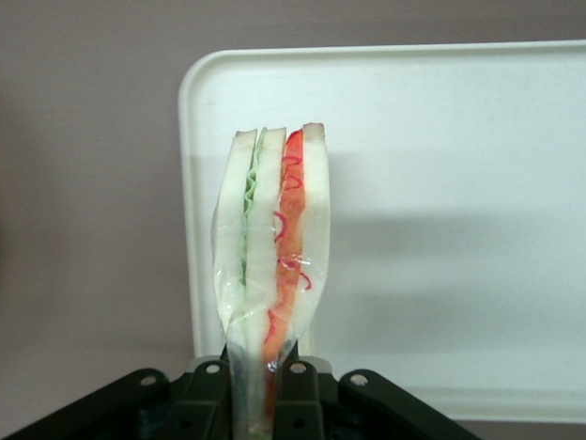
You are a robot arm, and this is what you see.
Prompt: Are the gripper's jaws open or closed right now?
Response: Closed around an object

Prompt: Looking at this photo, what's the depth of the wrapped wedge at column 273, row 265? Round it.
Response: 14 cm

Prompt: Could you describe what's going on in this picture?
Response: A black gripper at the bottom of the view has hold of what looks like a sandwich in clear wrapping, with white layers and green and orange-red fillings. Behind it is a pale, empty-looking tray with rounded corners, resting on a plain grey-brown surface.

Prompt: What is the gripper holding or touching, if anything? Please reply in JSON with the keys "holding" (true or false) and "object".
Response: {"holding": true, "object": "sandwich in clear wrapping"}

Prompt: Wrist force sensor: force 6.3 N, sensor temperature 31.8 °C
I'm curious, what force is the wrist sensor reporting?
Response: 6.3 N

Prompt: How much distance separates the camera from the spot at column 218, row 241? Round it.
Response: 14 cm

